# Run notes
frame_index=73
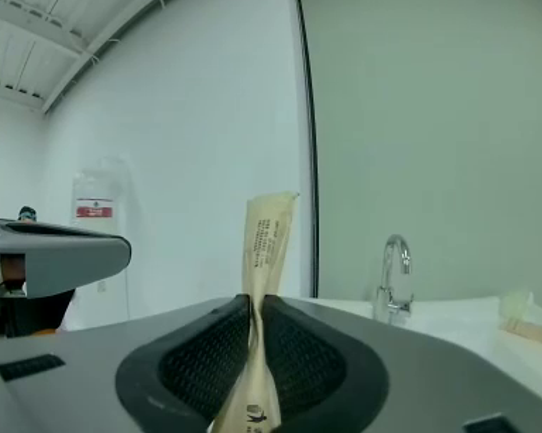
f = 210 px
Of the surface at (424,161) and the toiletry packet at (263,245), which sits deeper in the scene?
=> The surface at (424,161)
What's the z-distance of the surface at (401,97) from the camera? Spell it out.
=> Seventy centimetres
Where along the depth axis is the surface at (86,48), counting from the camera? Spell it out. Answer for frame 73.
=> One hundred twenty-seven centimetres
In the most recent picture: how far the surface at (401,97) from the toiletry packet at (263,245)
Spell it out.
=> Ninety-one centimetres
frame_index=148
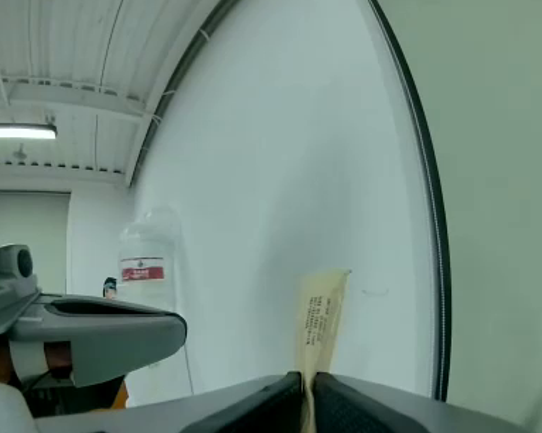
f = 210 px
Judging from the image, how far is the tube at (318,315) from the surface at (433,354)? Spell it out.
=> Thirty-three centimetres
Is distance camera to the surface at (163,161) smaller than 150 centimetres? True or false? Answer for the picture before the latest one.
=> True
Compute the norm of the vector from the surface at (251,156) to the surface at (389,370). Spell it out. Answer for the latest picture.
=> Fifty-six centimetres
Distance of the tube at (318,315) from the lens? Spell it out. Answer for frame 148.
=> Eleven centimetres
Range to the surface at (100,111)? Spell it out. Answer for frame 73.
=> One hundred thirty centimetres
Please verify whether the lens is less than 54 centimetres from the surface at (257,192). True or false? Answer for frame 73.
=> False
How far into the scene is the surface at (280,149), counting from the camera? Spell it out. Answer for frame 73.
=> Seventy-one centimetres
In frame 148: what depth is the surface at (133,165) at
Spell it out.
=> Two hundred ninety-five centimetres
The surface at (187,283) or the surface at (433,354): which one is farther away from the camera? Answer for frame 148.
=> The surface at (187,283)
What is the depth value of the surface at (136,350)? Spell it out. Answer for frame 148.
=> Ten centimetres
